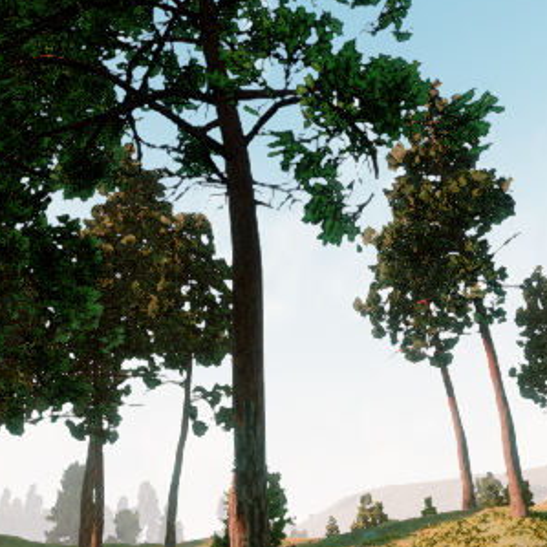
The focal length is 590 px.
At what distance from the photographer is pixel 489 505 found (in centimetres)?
5288

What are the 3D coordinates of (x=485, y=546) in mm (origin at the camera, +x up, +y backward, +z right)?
(-12475, -26266, 9893)

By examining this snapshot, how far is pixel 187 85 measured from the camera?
12.0 meters

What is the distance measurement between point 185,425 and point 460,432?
20549 mm

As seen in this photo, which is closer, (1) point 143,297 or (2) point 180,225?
(1) point 143,297

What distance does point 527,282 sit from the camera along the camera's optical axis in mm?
55953

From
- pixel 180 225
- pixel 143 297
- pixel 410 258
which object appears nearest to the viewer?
pixel 410 258

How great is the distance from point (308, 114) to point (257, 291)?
3126 mm

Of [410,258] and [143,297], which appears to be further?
[143,297]

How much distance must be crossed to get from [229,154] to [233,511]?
18.0 ft

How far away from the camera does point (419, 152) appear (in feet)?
128

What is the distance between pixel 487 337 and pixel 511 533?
461 inches

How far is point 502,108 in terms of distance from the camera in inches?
269

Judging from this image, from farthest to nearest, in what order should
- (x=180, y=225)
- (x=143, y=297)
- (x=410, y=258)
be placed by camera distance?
(x=180, y=225) > (x=143, y=297) > (x=410, y=258)

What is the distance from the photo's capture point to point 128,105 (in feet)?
33.6

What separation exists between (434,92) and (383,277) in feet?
46.7

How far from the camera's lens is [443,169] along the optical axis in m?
40.9

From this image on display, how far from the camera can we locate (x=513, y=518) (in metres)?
30.1

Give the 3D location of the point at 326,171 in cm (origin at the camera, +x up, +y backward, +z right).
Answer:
(132, -736, 72)

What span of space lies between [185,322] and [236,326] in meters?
31.4

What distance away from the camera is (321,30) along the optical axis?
9064 millimetres

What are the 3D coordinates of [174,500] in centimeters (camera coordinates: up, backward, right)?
(-1437, -3930, -591)
